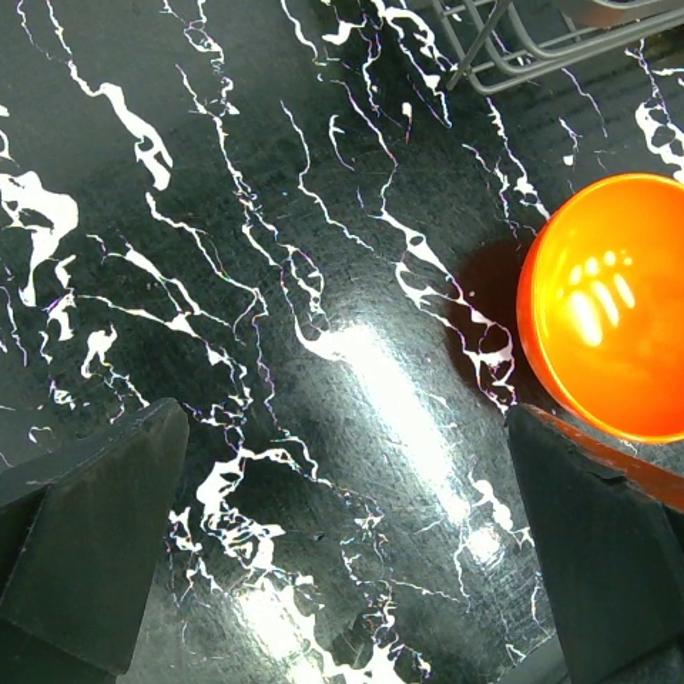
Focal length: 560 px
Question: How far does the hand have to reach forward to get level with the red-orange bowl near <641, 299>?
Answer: ~10.5cm

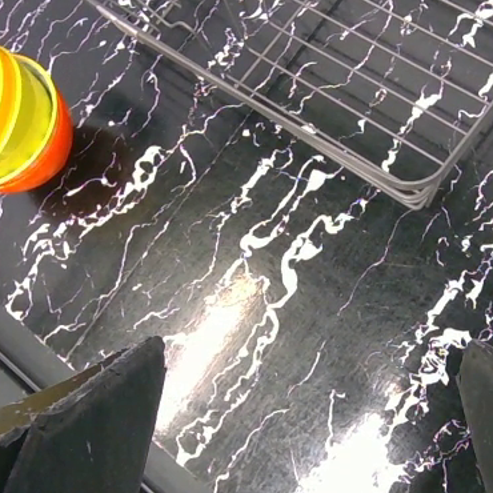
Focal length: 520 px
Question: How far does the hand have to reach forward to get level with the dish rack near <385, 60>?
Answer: ~35.6cm

